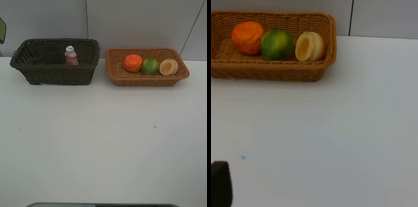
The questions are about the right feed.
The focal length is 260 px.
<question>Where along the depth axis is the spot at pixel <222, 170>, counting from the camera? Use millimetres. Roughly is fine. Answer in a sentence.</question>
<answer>The image puts the spot at pixel <222, 170> at a depth of 111mm.</answer>
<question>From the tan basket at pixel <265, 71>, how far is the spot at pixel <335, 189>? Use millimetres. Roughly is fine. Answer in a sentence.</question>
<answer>The estimated distance from the spot at pixel <335, 189> to the tan basket at pixel <265, 71> is 258mm.</answer>
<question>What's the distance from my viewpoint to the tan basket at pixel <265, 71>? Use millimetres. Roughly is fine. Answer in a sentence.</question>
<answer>The camera depth at the tan basket at pixel <265, 71> is 509mm.</answer>
